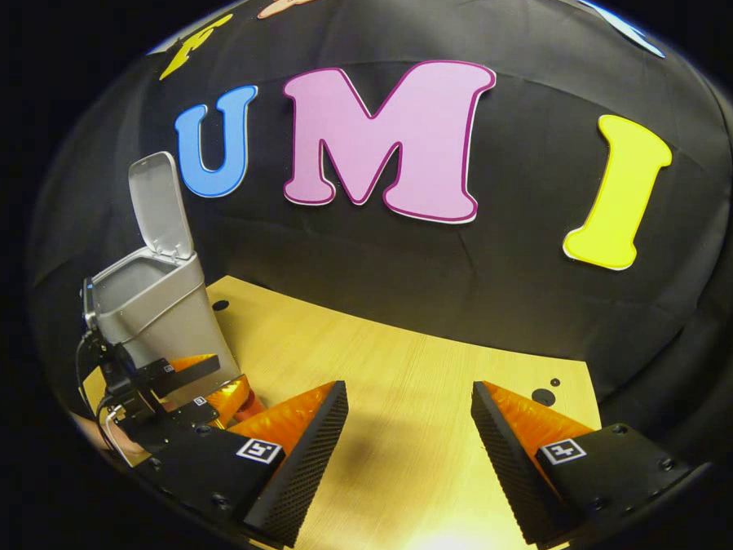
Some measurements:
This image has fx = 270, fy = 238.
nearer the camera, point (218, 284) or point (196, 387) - point (196, 387)
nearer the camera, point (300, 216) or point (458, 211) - point (458, 211)
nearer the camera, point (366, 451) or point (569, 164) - point (569, 164)
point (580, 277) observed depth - 34.0cm
